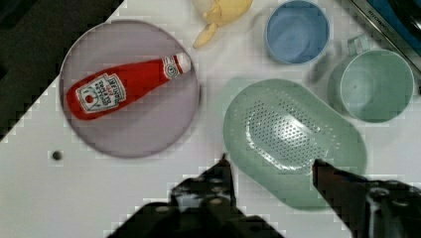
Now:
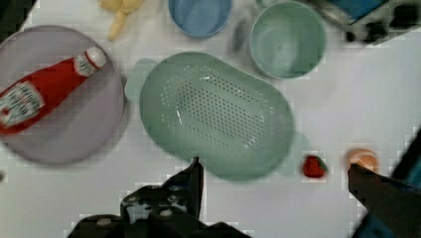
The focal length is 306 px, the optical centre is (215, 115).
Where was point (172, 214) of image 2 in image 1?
on the gripper
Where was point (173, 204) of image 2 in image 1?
on the gripper
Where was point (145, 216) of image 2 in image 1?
on the gripper
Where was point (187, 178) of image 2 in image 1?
on the gripper
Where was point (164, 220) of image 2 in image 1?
on the gripper
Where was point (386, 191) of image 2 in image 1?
on the gripper
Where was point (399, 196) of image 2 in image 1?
on the gripper
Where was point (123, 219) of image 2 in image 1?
on the gripper
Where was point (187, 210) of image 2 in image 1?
on the gripper
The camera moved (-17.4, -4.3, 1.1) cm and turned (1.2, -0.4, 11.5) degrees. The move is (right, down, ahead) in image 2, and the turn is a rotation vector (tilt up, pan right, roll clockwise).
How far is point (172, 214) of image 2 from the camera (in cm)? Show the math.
Same point in image 1: it moves with the camera, so can't triangulate
Estimated depth ≈ 10.0 cm
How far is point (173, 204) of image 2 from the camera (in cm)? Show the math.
Same point in image 1: it moves with the camera, so can't triangulate
Estimated depth ≈ 10.8 cm
